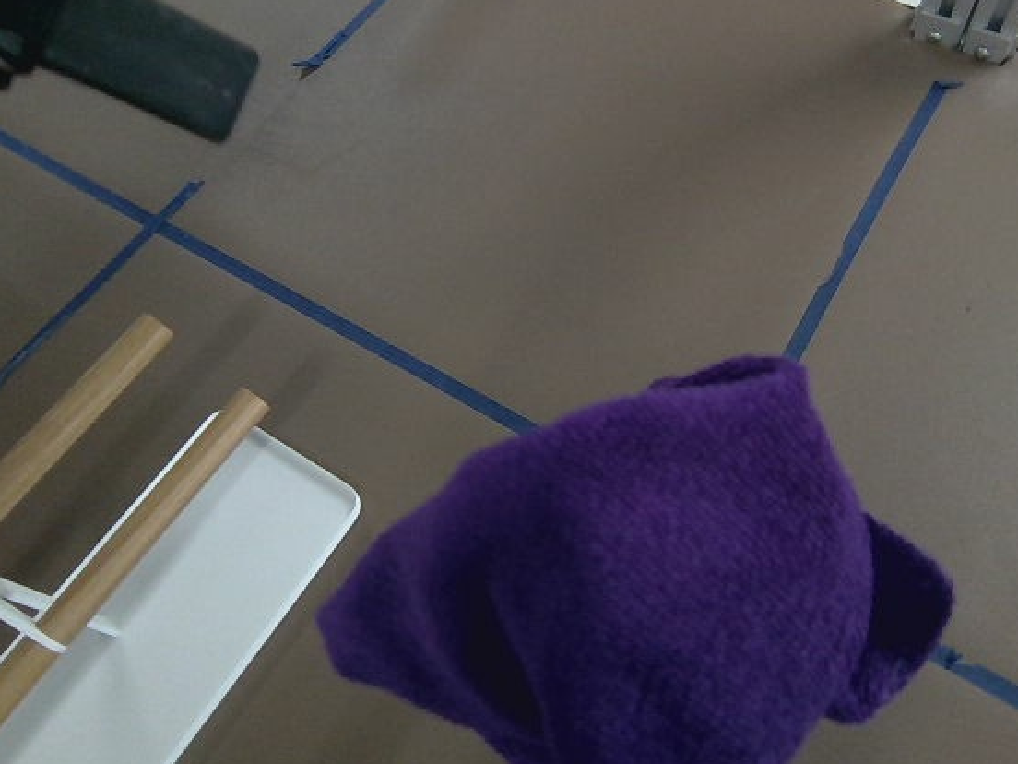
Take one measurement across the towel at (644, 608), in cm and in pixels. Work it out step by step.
Actual size ≈ 7.1 cm
Edge pixels: (470, 728), (844, 471)
Apparent size = sqrt((844 - 470)^2 + (728 - 471)^2) = 454 px
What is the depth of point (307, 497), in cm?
45.6
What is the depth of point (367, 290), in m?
0.522
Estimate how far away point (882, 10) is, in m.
0.602
